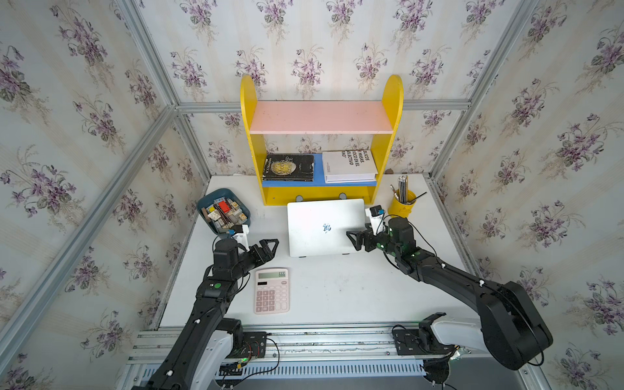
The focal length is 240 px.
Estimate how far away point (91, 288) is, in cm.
61.6
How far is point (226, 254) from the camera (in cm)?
59.6
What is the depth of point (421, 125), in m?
1.081
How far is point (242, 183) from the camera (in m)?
1.206
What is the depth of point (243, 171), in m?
1.251
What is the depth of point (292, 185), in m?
1.011
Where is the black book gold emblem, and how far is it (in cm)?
(277, 167), 104.2 cm
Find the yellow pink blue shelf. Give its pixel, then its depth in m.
(263, 118), 0.855 m
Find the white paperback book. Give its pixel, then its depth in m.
(337, 166), 1.011 m
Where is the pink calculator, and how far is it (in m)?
(271, 286), 0.844 m
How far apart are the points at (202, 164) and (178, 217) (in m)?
0.303
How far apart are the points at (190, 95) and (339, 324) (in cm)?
103.0
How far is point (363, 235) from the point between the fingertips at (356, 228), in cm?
9.5
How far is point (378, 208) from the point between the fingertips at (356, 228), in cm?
14.2
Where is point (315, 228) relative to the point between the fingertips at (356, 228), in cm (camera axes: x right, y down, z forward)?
-14.6, 0.5, 5.7
